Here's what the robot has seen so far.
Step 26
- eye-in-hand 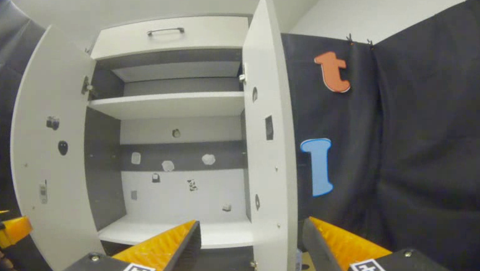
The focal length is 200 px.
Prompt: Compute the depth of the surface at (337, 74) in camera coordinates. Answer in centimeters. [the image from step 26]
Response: 100.6 cm

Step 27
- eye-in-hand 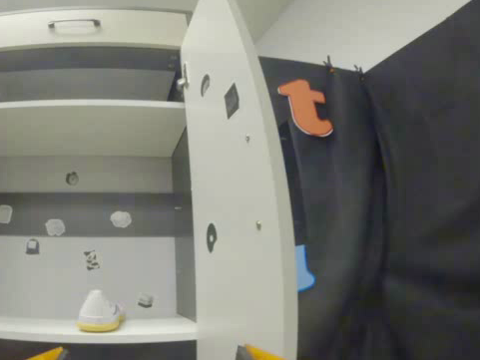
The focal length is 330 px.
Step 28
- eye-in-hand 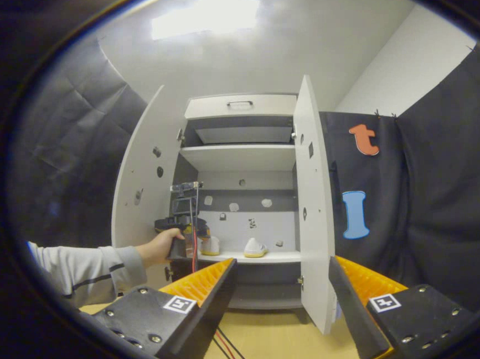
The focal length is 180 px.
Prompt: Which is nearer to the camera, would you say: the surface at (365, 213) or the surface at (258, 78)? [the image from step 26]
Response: The surface at (258, 78)

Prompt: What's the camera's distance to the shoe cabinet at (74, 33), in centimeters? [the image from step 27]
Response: 58.7 cm

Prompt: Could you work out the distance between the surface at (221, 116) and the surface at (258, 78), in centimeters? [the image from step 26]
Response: 46.3 cm

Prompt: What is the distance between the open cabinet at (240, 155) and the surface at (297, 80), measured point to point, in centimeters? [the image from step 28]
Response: 203.6 cm

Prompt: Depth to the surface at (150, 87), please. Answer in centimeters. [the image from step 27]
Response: 80.8 cm

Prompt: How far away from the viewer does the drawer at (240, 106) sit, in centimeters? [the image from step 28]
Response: 77.3 cm

